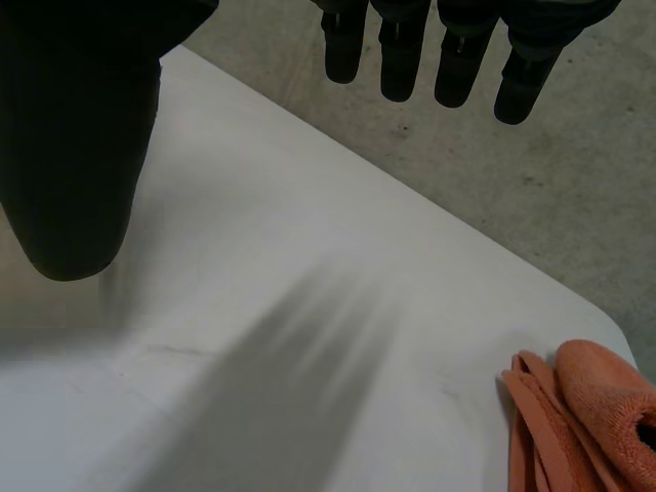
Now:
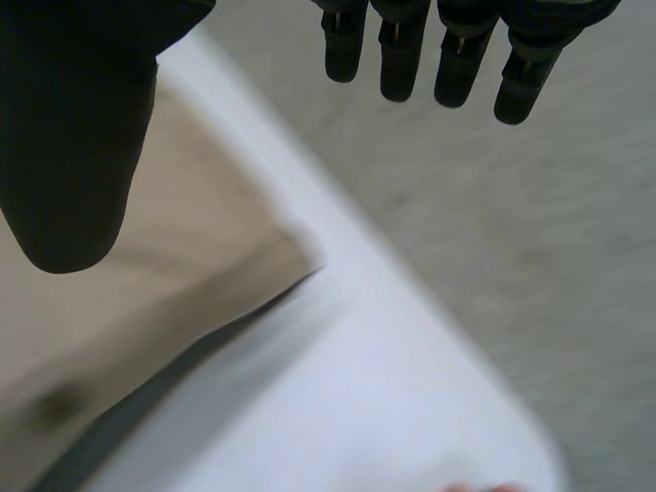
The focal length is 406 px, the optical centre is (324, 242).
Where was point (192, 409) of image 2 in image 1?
[275, 321]
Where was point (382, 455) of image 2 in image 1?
[451, 337]
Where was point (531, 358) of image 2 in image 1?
[571, 239]
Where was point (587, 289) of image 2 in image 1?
[606, 156]
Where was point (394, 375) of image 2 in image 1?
[443, 277]
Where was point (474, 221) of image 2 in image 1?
[479, 127]
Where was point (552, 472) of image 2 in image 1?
[620, 336]
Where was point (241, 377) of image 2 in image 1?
[308, 293]
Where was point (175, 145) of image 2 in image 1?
[190, 130]
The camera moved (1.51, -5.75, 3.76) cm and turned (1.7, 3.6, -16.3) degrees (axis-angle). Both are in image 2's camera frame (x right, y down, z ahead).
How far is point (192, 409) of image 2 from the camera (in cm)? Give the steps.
In image 1: (275, 321)
Lens distortion: small
Corrected for the turn = (275, 321) rotated by (-1.7, -3.6, 16.3) degrees = (226, 313)
Shift in y = 313 − 409 = -96 px
Pixels from centre = 313 − 242 = 71 px
Depth = (focal length × move down − pixels from centre × move ahead) ÷ shift = (406 × (-5.75) − 71 × 3.76) ÷ (-96) = (-2334.5 − 266.96) ÷ (-96) = -2601.46 ÷ (-96) = 27.1 cm
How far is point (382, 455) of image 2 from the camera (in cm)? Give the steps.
In image 1: (451, 337)
Lens distortion: small
Corrected for the turn = (451, 337) rotated by (-1.7, -3.6, 16.3) degrees = (392, 376)
Shift in y = 376 − 455 = -79 px
Pixels from centre = 376 − 242 = 134 px
Depth = (focal length × move down − pixels from centre × move ahead) ÷ shift = (406 × (-5.75) − 134 × 3.76) ÷ (-79) = (-2334.5 − 503.84) ÷ (-79) = -2838.34 ÷ (-79) = 35.9 cm
